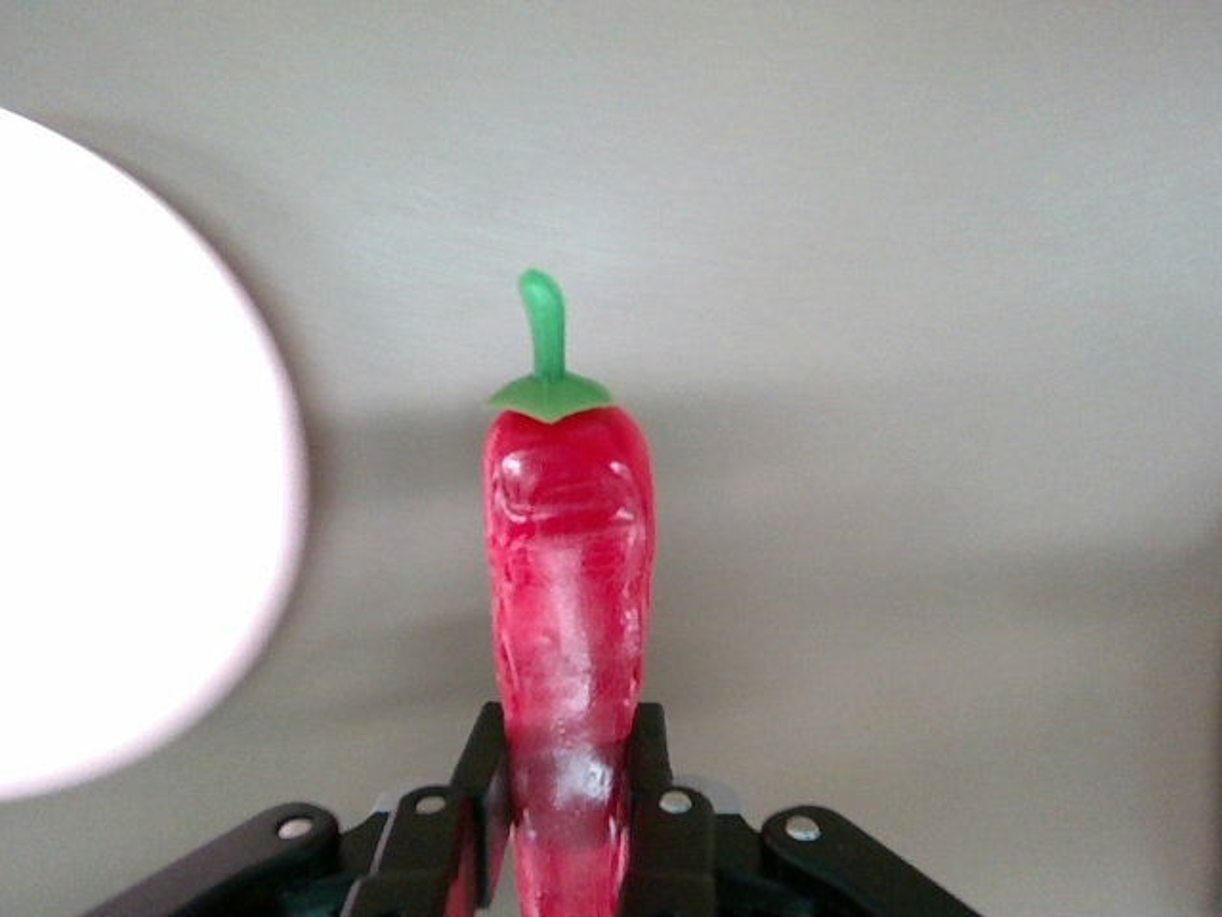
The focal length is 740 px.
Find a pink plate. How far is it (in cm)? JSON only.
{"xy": [117, 459], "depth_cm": 22.0}
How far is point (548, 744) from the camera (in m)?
0.138
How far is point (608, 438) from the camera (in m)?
0.128
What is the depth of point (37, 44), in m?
0.208
